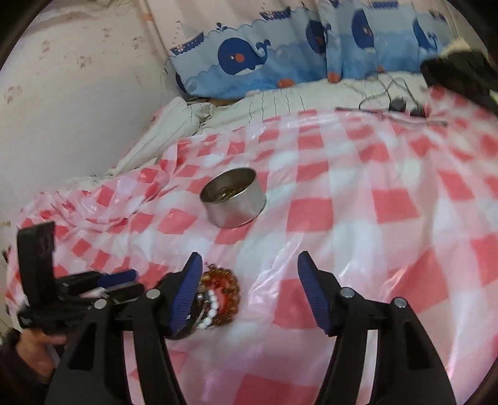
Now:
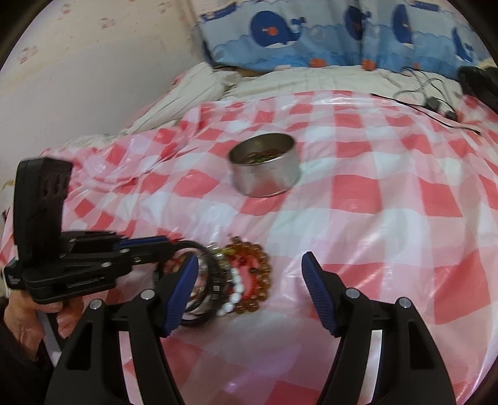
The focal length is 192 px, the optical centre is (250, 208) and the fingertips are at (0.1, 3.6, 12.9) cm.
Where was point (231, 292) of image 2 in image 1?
[208, 309]
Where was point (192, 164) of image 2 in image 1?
[172, 204]
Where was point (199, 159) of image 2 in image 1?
[178, 198]
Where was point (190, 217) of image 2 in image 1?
[174, 251]
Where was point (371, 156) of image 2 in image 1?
[327, 176]
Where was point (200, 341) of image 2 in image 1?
[186, 348]
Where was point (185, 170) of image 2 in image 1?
[167, 210]
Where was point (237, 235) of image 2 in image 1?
[213, 263]
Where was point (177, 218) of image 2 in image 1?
[163, 253]
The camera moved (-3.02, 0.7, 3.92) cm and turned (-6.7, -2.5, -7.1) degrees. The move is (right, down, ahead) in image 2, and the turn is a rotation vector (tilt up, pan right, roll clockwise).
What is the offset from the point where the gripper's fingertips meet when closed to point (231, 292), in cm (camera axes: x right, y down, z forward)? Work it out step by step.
Match in image 1: (208, 309)
Lens distortion: too large to triangulate
Estimated depth ≈ 15.0 cm
Right of the camera ≈ -1.6 cm
Down from the camera ≈ 7.0 cm
From the fingertips = (right, down, depth) − fingertips = (-1.6, 7.0, 15.0) − (0.1, 3.6, 12.9) = (-1.7, 3.4, 2.1) cm
Would closing now pinch that exact spot? no
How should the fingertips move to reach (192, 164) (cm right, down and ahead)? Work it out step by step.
Match in image 1: (172, 204)
Lens distortion: small
Without the rotation = (172, 204) rotated by (6.7, 2.5, 7.1) degrees = (183, 173)
Disparity in x = 183 − 192 = -9 px, too small to triangulate
Estimated depth ≈ 30.7 cm
Right of the camera ≈ -9.7 cm
Down from the camera ≈ -7.4 cm
From the fingertips = (right, down, depth) − fingertips = (-9.7, -7.4, 30.7) − (0.1, 3.6, 12.9) = (-9.8, -11.0, 17.8) cm
Would closing now pinch that exact spot? no
